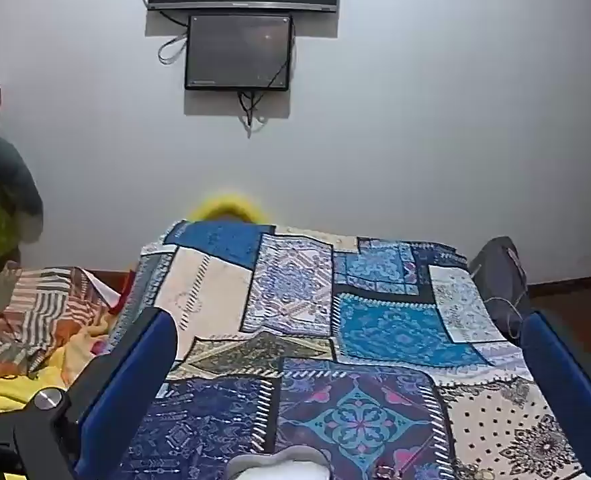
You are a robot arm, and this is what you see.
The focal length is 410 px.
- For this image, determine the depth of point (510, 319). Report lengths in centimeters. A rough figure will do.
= 146
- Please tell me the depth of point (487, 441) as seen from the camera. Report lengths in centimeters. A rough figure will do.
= 41
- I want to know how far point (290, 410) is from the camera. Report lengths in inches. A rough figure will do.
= 18
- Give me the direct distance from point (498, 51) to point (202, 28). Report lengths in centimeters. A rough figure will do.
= 125
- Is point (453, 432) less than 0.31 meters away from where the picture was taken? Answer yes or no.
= no
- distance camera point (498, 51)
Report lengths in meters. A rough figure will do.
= 1.50
